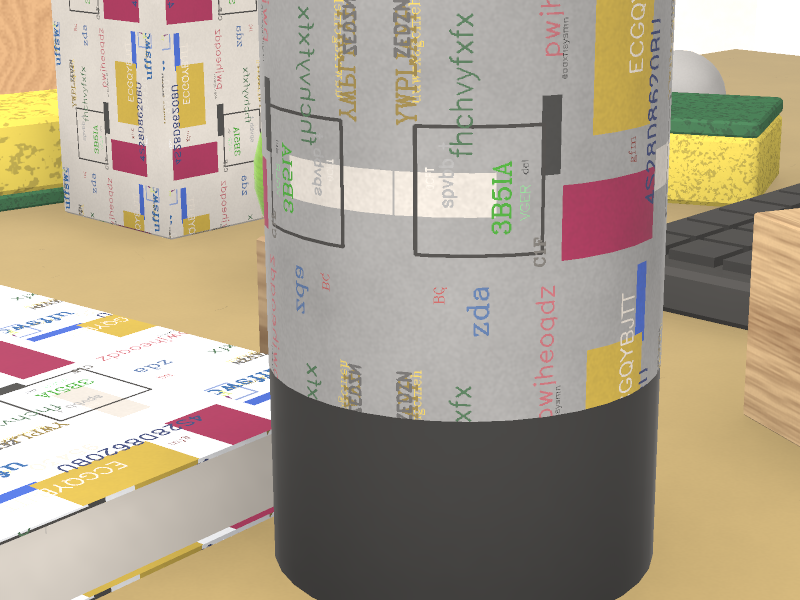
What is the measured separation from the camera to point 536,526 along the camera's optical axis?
0.29 metres

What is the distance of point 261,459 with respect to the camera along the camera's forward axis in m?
0.34

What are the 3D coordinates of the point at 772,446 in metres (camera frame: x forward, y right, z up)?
(0.376, 0.087, -0.034)

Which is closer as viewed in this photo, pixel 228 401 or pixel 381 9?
pixel 381 9

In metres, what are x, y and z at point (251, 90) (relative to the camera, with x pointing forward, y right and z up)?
(0.585, -0.054, 0.076)

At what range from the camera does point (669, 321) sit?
1.550 feet

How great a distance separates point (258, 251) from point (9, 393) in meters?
0.07

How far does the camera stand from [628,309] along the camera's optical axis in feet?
0.94

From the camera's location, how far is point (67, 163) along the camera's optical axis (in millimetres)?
606

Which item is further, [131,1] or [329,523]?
[131,1]

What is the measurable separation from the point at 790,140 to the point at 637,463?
0.48m

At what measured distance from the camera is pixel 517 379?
278 mm

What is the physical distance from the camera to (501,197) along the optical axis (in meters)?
0.27

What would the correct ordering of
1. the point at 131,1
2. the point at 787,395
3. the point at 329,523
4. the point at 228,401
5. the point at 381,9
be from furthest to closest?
the point at 131,1 > the point at 787,395 > the point at 228,401 > the point at 329,523 > the point at 381,9

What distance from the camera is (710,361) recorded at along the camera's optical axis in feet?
1.43

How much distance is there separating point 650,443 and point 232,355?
0.383 ft

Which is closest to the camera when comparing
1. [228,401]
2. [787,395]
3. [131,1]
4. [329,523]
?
[329,523]

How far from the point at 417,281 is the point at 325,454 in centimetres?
4.0

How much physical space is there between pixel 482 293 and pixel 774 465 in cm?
12.2

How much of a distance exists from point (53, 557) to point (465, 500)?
3.03 inches

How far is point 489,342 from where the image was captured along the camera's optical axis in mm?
275

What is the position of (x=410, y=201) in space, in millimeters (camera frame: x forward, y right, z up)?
(270, 2, 16)

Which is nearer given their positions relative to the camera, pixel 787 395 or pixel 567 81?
pixel 567 81
